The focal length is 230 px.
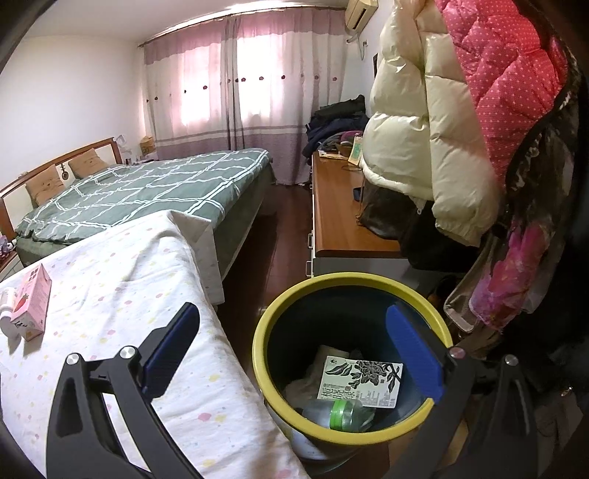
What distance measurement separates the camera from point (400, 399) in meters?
0.23

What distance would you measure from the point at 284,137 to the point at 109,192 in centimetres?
207.8

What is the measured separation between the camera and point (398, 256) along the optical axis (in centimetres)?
59.2

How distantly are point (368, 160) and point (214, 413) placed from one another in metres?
0.41

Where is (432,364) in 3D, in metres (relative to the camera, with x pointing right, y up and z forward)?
(0.050, -0.044, 0.061)

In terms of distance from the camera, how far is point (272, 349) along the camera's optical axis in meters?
0.25

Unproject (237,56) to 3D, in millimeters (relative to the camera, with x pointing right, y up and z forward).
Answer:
(-702, 2377, 2120)

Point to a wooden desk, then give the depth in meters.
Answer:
(342,210), 0.828 meters

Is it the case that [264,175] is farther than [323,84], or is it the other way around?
[323,84]

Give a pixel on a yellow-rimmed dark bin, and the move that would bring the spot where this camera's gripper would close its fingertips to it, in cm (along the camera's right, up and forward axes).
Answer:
(265, 332), offset (-3.0, -6.3, 10.7)

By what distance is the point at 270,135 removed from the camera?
261.4 cm

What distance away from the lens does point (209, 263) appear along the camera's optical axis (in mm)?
488

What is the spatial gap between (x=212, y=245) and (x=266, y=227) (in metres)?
1.61

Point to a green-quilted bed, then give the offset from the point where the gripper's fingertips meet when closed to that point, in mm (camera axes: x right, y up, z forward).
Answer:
[147,188], offset (-942, 386, 1103)

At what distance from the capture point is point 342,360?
29.5 cm

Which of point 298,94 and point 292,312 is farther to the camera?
point 298,94

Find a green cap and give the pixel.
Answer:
(339,415)

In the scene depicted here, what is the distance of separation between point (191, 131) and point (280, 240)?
2.15 metres

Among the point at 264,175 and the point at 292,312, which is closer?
the point at 292,312

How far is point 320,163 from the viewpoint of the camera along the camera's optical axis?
5.042 feet

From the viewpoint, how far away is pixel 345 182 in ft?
3.74
